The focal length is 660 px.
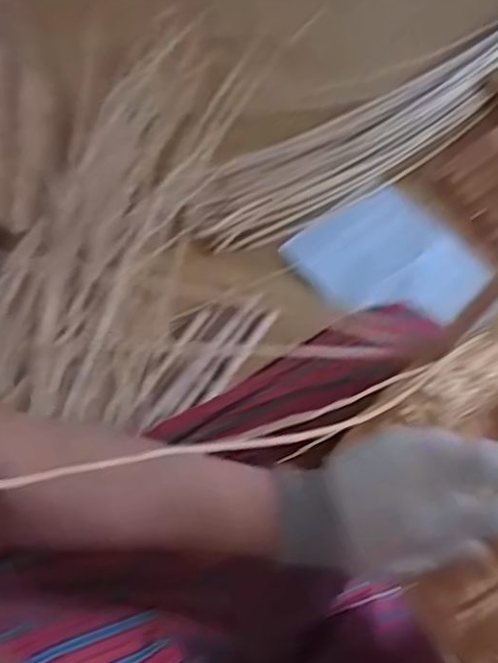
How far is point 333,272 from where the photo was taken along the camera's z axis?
104.0 cm

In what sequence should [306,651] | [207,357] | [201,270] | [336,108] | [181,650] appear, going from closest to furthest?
[181,650] < [306,651] < [207,357] < [201,270] < [336,108]

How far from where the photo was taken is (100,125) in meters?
1.12

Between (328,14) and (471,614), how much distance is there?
120.1 centimetres

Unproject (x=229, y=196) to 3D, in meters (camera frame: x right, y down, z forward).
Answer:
(-0.029, -0.218, 1.101)

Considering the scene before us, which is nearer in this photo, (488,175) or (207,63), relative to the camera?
(488,175)

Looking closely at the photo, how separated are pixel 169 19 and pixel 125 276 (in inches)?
22.88

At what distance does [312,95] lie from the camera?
1.16m

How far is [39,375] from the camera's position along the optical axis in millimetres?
956

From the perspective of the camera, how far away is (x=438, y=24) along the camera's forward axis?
1479 mm

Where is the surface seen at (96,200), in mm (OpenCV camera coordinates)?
(-236, -202, 1068)

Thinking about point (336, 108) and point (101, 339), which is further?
point (336, 108)

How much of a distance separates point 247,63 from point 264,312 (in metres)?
0.44

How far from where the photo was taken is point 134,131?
1.13 meters

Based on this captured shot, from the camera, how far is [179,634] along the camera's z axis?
0.45 meters

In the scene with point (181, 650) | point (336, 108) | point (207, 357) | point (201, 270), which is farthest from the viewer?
point (336, 108)

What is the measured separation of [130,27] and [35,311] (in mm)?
640

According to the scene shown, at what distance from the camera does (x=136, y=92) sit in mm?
1117

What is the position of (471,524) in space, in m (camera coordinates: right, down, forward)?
(0.129, 0.112, 0.363)

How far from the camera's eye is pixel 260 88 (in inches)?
46.93

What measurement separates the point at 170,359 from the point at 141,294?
120 millimetres

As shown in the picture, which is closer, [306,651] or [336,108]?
[306,651]

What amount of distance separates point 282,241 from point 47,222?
1.183ft
